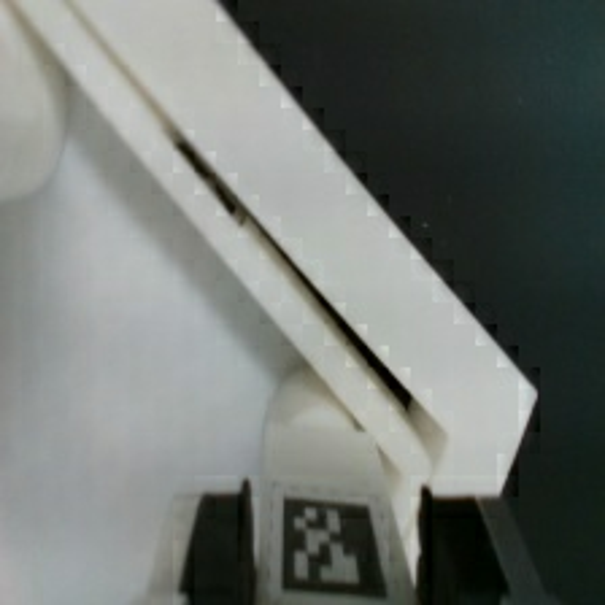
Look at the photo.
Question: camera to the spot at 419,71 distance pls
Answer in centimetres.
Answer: It's roughly 14.3 cm from the lens.

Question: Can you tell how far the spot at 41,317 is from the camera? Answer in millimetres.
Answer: It's about 140 mm away.

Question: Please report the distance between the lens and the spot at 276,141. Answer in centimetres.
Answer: Somewhere near 11.3 cm.

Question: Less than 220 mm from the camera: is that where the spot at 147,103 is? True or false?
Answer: True

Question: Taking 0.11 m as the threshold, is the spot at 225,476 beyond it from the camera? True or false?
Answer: True

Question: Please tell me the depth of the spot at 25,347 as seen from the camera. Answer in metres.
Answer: Around 0.140 m.

